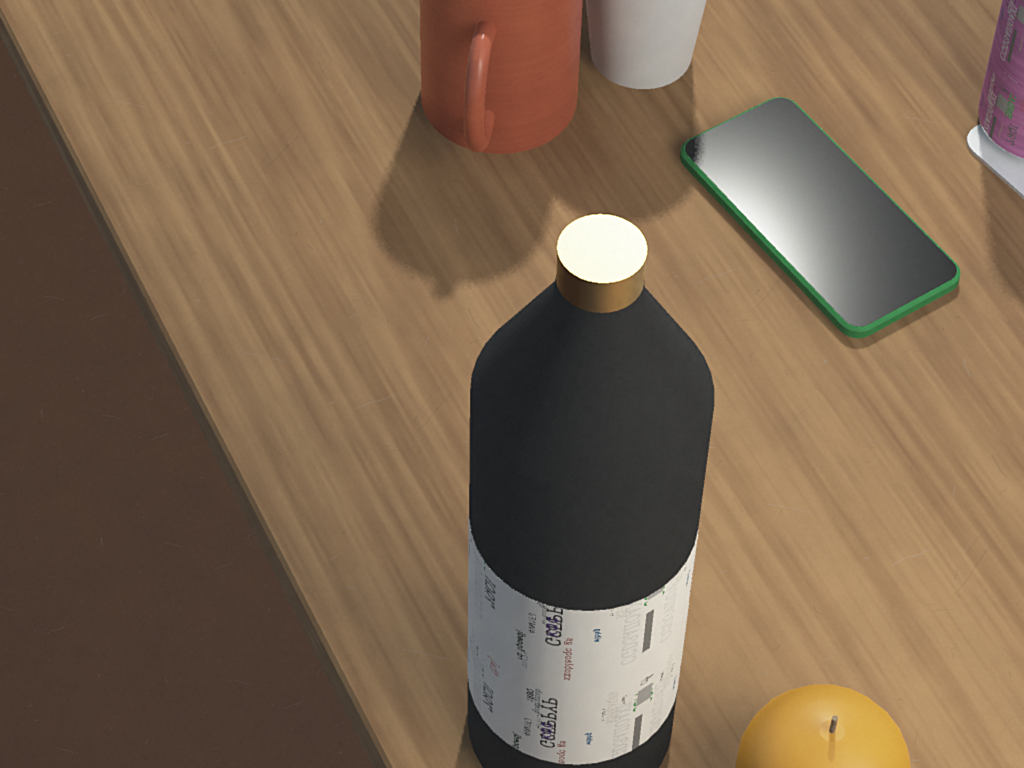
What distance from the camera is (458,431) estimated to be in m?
1.217

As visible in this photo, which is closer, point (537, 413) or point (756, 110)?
point (537, 413)

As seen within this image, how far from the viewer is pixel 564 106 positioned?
132.1 cm

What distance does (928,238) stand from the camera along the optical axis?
128.3 centimetres

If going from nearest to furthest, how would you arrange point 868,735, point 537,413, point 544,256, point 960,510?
point 537,413 → point 868,735 → point 960,510 → point 544,256

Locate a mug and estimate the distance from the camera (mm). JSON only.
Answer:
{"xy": [500, 70], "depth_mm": 1276}

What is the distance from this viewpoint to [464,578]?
3.828 feet

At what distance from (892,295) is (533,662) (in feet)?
1.117

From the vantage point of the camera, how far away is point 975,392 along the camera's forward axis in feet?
4.054

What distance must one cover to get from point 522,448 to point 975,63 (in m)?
0.548

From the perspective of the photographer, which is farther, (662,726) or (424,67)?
(424,67)

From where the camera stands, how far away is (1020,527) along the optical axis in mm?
1189

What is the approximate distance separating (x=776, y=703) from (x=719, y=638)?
0.285ft

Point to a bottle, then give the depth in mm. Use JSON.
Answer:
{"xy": [583, 514], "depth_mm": 924}

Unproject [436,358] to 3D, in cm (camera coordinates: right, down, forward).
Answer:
(-3.6, -1.2, 124.3)

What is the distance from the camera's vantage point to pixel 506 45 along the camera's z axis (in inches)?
49.73

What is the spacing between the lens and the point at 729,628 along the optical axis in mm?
1153

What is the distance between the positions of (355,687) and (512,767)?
0.088 meters

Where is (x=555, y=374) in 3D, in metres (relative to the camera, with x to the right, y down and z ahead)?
(0.015, -0.003, 0.898)
